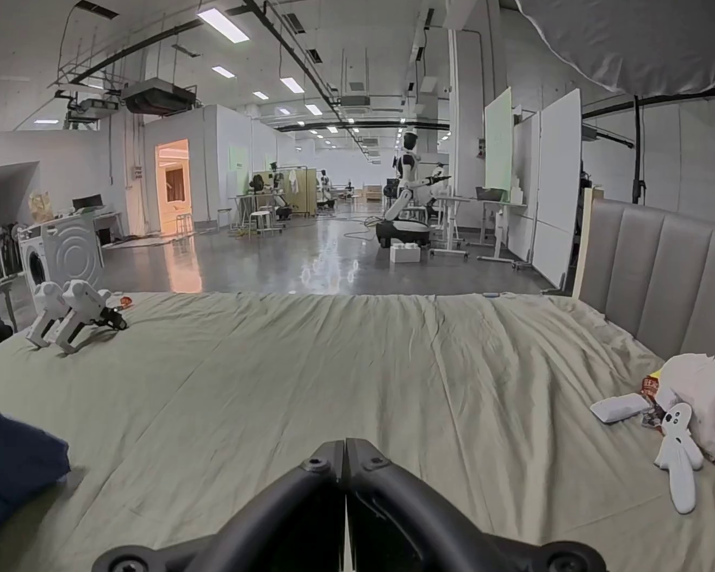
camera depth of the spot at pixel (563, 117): 2.09 metres.
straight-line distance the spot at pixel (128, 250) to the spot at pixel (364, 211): 4.90 metres.
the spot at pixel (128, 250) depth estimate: 4.90 metres.
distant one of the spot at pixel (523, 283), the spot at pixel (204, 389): The spot at pixel (523, 283).
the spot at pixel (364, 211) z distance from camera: 6.48 metres.
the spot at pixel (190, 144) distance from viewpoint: 5.96 metres.
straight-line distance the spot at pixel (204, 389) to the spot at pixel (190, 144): 7.37 metres.
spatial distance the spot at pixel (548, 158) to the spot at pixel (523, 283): 1.28 metres.
